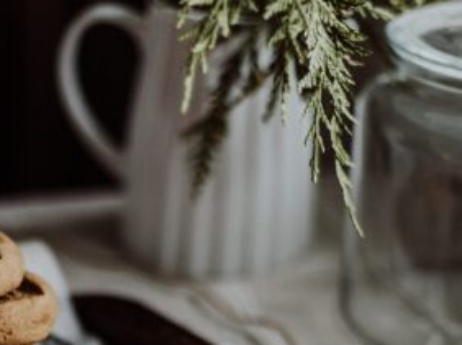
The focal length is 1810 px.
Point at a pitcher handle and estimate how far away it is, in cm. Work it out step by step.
Position in the image: (74, 85)
Endpoints: (95, 5), (95, 159)
Size in the image = 159 - 5 = 154 px
Actual size ≈ 7.4 cm
Distance from the camera = focal length * actual size / size in the image = 1810 * 7.4 / 154 = 87.0 cm
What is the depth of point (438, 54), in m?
0.70
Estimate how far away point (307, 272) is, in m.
0.86
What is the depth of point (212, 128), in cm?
75.9
